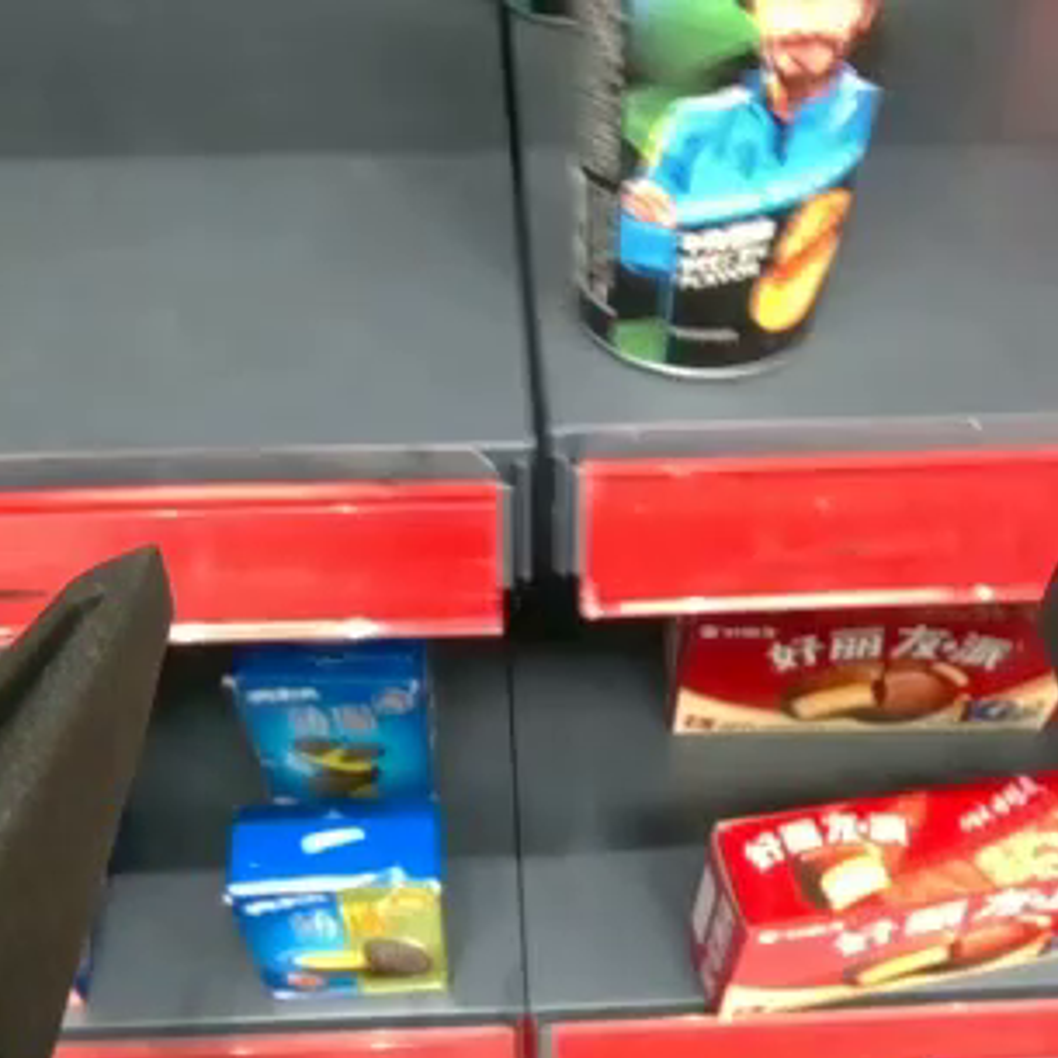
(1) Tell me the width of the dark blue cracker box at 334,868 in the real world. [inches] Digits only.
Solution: 3.8
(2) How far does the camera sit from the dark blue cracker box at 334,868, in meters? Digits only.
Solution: 0.537
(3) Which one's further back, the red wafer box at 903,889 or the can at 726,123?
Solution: red wafer box
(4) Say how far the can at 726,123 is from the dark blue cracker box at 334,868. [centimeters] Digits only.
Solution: 38.8
